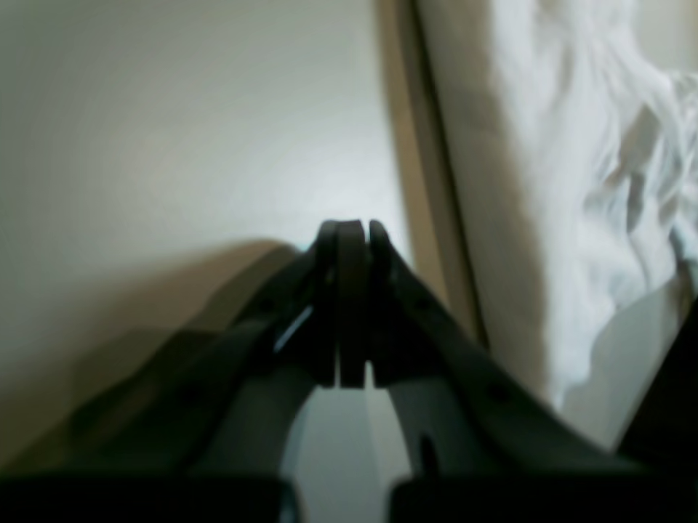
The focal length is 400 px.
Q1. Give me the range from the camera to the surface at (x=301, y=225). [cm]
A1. 13

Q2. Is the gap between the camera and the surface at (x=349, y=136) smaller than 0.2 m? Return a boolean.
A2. true

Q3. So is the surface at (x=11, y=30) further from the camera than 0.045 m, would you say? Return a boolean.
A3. true

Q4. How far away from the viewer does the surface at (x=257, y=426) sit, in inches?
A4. 3

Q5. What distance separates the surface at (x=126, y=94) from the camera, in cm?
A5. 10

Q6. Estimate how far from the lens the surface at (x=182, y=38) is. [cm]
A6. 11

